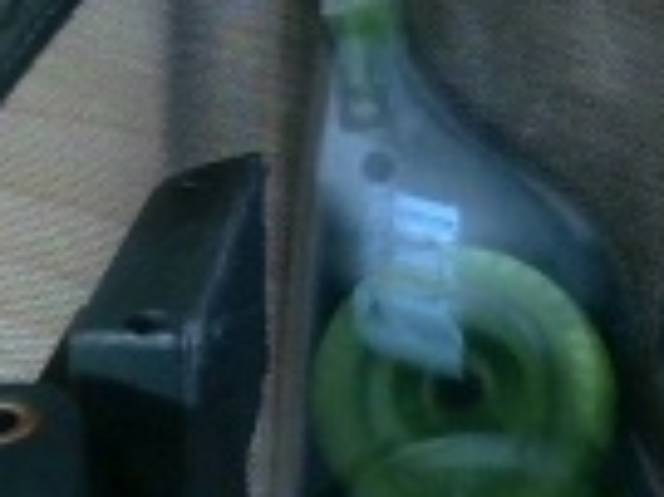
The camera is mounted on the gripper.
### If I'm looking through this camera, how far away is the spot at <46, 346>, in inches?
5.6 in

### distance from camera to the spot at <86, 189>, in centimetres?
14.7 cm

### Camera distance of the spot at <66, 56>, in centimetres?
15.1 cm

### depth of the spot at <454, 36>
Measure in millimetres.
145 mm

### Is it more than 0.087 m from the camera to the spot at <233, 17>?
Yes

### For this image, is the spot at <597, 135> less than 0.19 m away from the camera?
Yes

